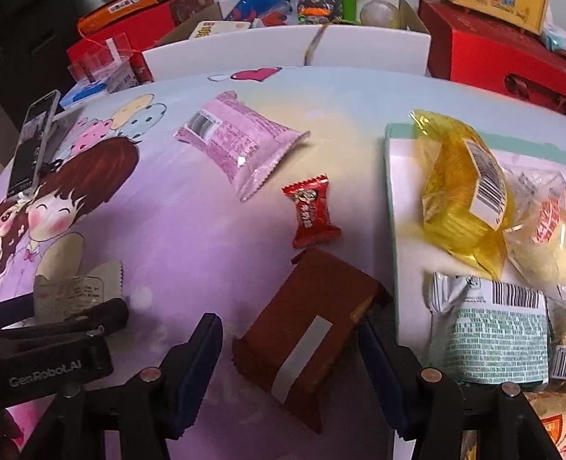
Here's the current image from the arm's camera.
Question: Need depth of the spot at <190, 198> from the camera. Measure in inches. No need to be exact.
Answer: 8 inches or so.

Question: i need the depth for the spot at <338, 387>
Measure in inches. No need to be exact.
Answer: The depth is 5 inches.

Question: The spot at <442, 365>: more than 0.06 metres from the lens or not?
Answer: yes

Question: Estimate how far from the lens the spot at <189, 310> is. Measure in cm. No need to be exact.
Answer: I'd say 15 centimetres.

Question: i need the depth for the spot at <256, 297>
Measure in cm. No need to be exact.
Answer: The depth is 15 centimetres.

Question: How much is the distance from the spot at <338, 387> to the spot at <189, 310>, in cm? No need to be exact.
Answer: They're about 9 centimetres apart.

